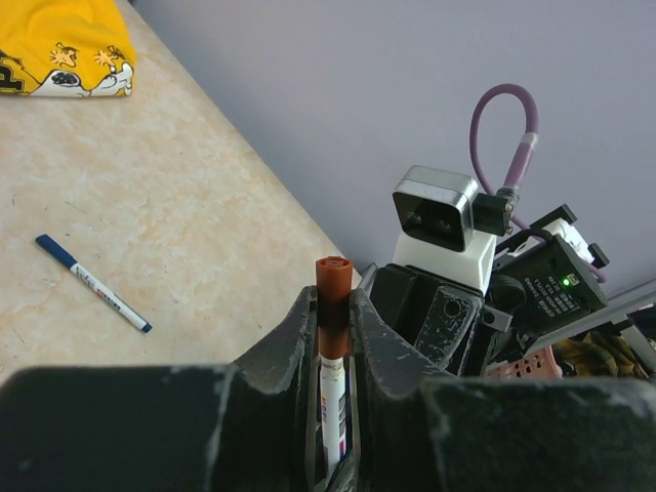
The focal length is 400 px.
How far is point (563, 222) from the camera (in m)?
0.488
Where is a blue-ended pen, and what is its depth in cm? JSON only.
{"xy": [44, 240], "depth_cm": 39.3}
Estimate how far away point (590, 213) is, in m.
0.649
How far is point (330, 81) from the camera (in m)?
0.709
